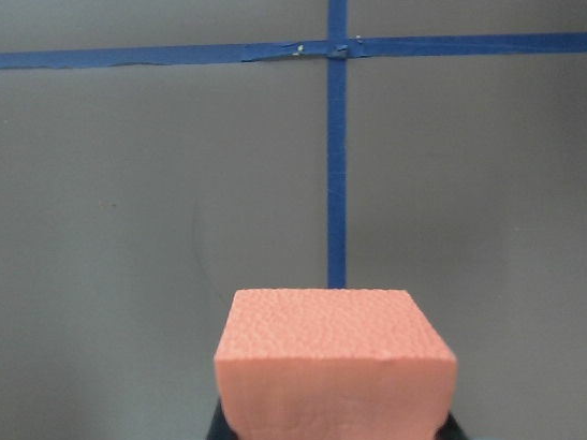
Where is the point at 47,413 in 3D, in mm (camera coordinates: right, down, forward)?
(-139, 109, 276)

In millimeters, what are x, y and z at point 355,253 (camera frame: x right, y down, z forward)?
(33, 18, 262)

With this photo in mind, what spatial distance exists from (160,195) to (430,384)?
18.7 cm

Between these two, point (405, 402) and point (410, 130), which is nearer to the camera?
point (405, 402)

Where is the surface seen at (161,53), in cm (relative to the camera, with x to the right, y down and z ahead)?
(-7.0, -8.8, 26.6)

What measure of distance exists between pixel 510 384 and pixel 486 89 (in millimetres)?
153

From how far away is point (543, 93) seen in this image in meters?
0.254

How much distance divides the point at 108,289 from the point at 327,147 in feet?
0.465

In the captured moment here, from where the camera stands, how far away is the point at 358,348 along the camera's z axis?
5.07 inches

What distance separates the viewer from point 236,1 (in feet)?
0.862

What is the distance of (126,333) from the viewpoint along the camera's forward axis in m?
0.272

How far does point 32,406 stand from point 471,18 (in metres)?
0.316

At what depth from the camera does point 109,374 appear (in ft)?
0.896

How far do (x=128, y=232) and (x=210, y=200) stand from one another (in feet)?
0.161

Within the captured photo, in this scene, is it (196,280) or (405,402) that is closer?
(405,402)

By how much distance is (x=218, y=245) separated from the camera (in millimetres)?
267

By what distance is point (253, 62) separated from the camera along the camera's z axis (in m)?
0.263

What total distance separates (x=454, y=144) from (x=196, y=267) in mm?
150

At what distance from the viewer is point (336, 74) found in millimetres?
260

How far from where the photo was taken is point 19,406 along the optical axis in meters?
0.277
